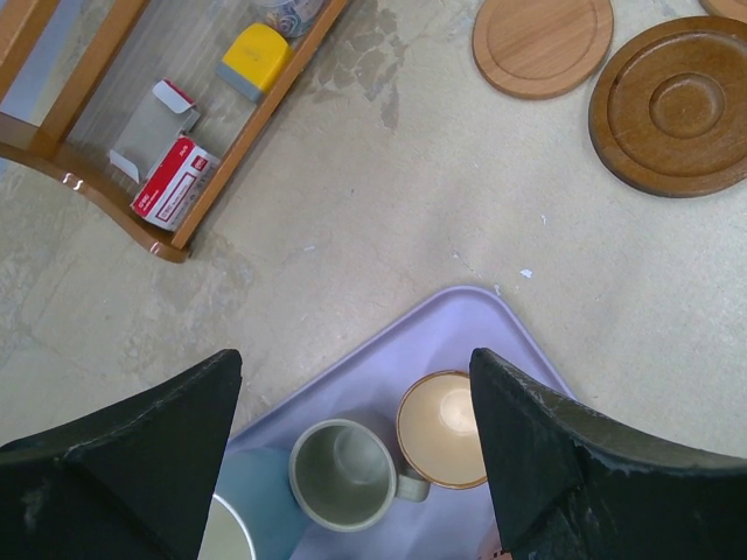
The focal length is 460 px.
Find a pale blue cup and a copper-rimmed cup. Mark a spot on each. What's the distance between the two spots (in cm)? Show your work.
Pale blue cup: pixel (235, 526), depth ≈ 22.9 cm
Copper-rimmed cup: pixel (444, 428), depth ≈ 29.0 cm
Offset in the image plane ≈ 11.9 cm
Depth offset = 29.0 − 22.9 = 6.1 cm
Distance = √(offset in the image plane² + depth offset²) = √(11.9² + 6.1²) = 13.4 cm
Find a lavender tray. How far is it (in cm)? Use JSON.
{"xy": [467, 328], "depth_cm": 30.5}
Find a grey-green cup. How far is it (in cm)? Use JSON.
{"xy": [341, 474], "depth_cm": 31.2}
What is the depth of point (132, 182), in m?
0.378
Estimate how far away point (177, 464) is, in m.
0.100
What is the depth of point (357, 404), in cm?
32.2
